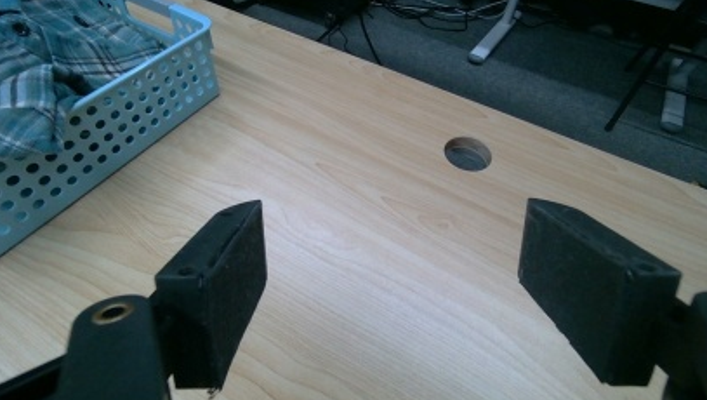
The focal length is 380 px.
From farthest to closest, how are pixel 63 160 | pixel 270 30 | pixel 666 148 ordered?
pixel 666 148 > pixel 270 30 > pixel 63 160

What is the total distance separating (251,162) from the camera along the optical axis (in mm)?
378

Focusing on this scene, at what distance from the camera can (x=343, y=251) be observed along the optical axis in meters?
0.322

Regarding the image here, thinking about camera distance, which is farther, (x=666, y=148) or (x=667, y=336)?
(x=666, y=148)

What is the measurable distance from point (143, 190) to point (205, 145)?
0.075m

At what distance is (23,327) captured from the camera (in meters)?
0.277

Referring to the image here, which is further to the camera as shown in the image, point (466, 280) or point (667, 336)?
point (466, 280)

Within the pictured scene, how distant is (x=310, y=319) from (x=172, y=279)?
0.234m

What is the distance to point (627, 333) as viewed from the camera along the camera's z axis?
67 mm

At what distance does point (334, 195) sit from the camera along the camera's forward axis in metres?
0.357

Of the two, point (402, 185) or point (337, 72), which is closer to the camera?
point (402, 185)

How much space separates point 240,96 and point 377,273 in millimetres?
268

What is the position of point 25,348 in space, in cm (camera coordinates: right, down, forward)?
(-23.2, 10.5, 26.9)

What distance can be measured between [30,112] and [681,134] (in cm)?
184.7

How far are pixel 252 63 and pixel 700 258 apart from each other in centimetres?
51.0

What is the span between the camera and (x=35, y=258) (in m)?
0.310

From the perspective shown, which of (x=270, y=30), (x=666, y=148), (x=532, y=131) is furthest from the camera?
(x=666, y=148)

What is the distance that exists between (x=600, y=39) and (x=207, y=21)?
2.015 meters

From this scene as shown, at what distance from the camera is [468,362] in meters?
0.270

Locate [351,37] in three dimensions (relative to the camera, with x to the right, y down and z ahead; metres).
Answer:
(-0.008, -0.744, 1.718)

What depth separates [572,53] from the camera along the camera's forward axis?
5.572 ft

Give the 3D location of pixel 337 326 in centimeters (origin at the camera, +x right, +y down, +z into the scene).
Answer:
(-1.2, 9.4, 28.3)

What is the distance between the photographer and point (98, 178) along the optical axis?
1.145 ft
